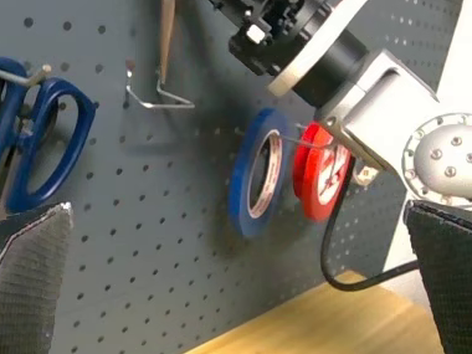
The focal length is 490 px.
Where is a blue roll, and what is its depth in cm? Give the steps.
Location: (249, 217)
Endpoints: (243, 236), (275, 109)
Apparent span = √((275 - 243)² + (236 - 109)²) = 131 px
Real span ≈ 11.0 cm
Depth = focal length · real span / apparent span = 490 · 11.0 / 131 = 41.1 cm
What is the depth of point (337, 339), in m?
0.547
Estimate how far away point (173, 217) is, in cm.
39.8
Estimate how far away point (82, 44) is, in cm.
29.1
